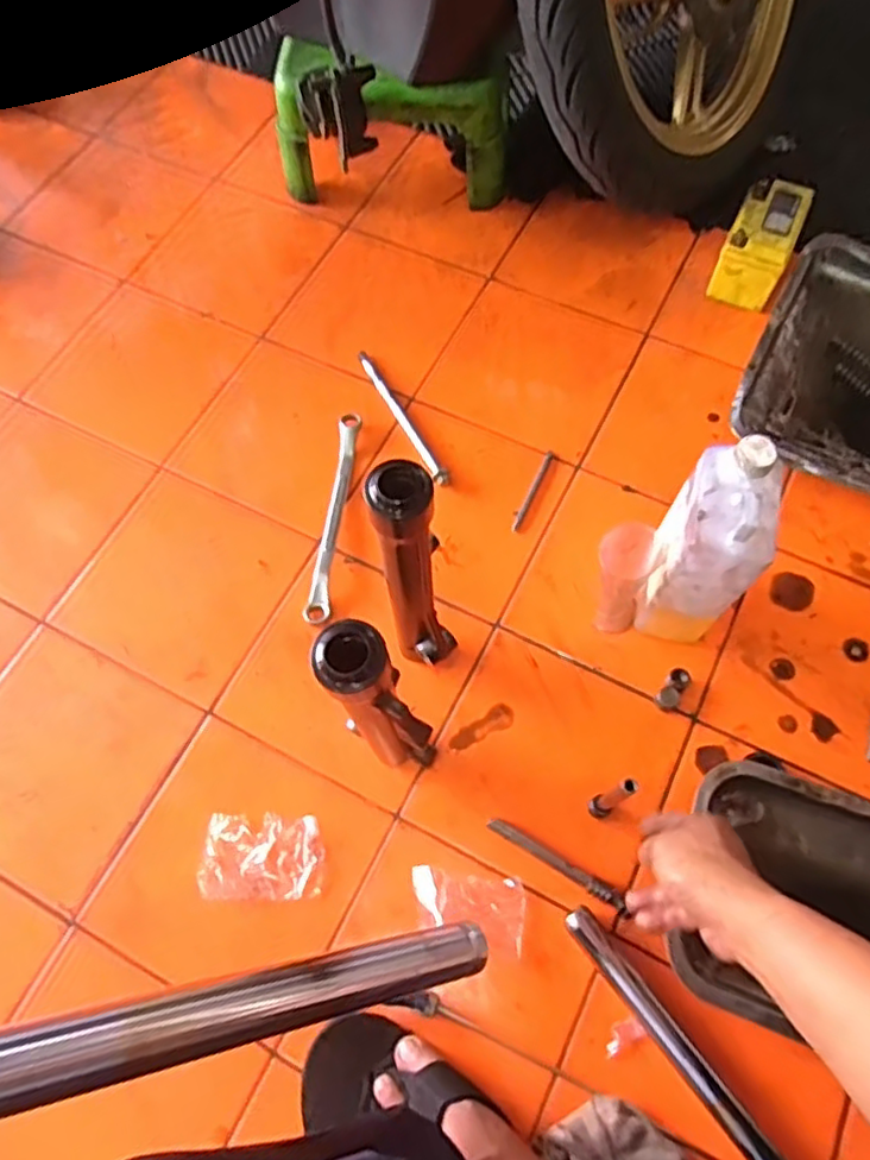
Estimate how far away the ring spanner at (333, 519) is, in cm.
76.8
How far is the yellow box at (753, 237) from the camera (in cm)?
85.2
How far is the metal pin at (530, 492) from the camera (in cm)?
77.6
